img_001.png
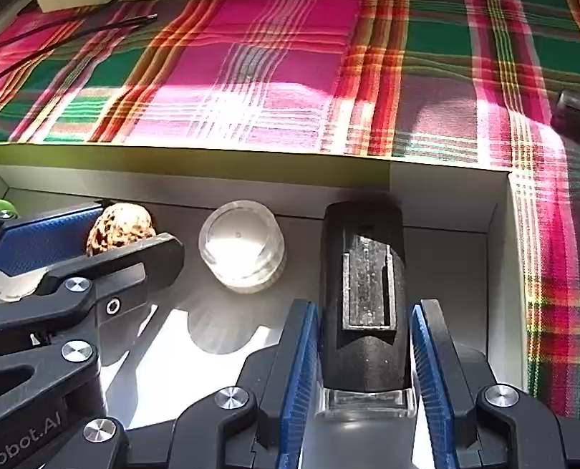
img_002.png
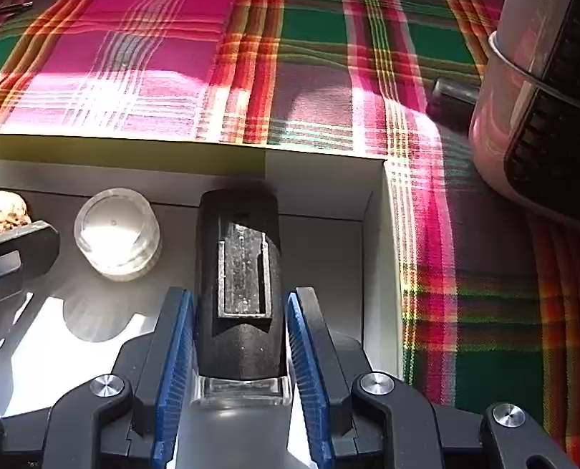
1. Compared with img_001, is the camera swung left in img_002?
no
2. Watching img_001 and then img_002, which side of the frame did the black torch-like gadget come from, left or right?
right
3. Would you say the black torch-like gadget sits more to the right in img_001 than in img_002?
yes
